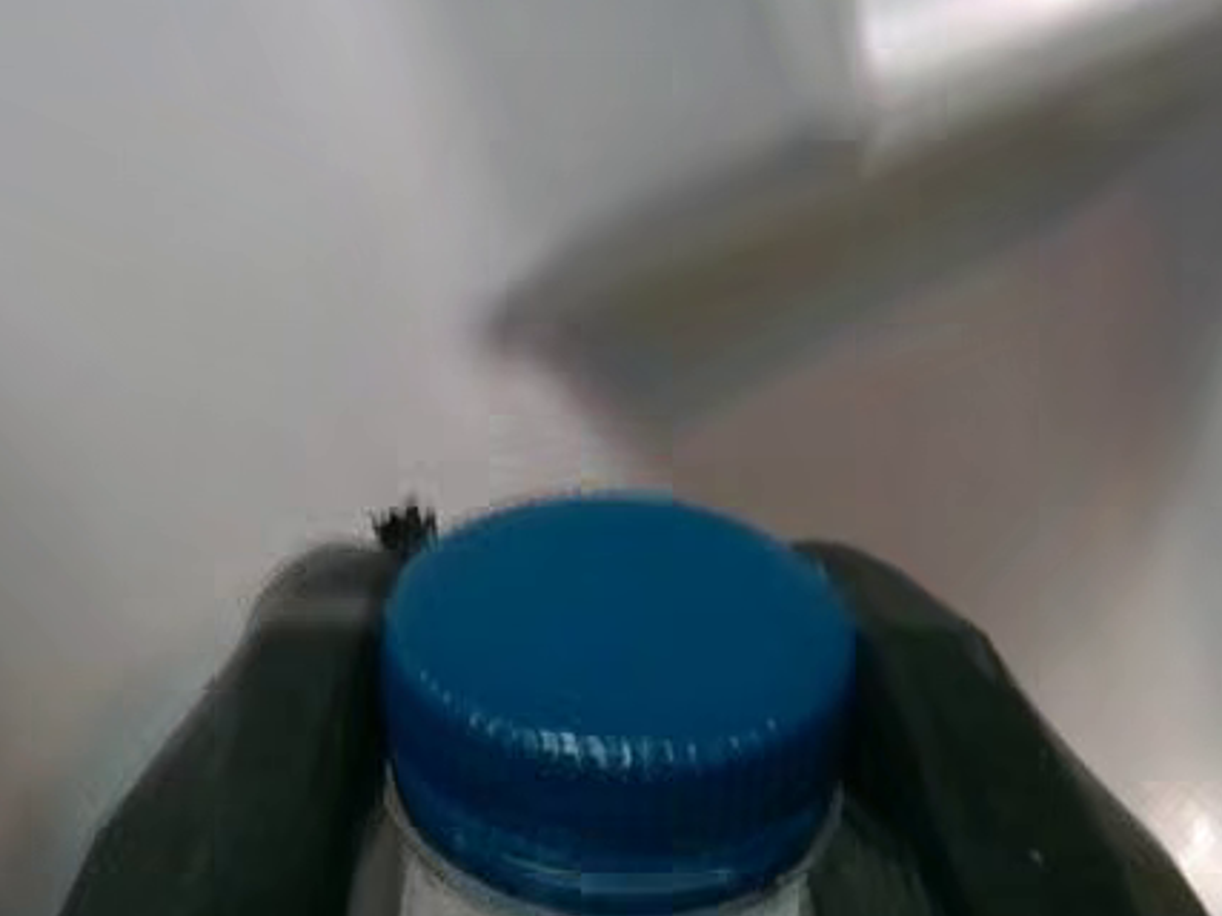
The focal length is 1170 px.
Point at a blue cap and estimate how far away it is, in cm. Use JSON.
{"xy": [619, 668], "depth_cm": 6.9}
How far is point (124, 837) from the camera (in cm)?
6.5
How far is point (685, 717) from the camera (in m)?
0.066
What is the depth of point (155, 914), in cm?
6.0
